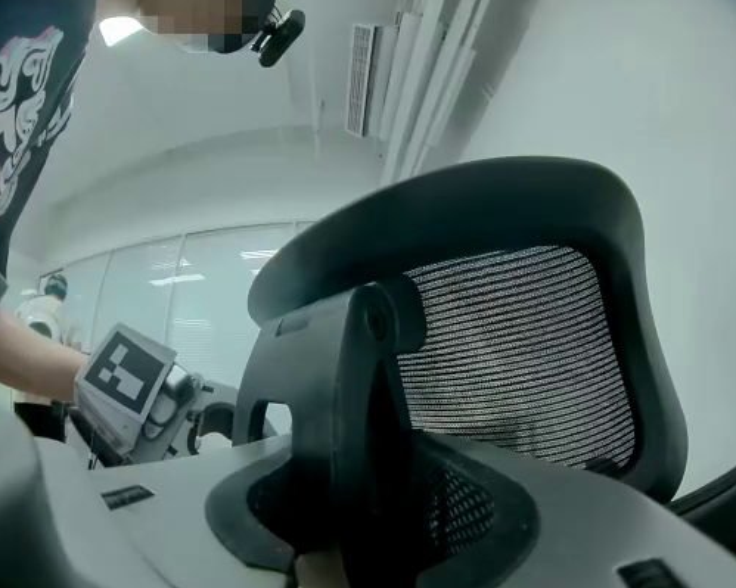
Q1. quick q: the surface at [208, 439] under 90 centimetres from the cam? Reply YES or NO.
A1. NO.

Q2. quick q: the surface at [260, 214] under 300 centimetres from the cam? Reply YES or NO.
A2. YES.

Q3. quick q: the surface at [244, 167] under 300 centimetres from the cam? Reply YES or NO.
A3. YES.

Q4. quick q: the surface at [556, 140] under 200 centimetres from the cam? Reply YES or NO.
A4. YES.

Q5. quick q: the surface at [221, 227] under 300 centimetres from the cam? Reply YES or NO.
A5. YES.

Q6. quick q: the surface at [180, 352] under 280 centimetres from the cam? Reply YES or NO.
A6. YES.

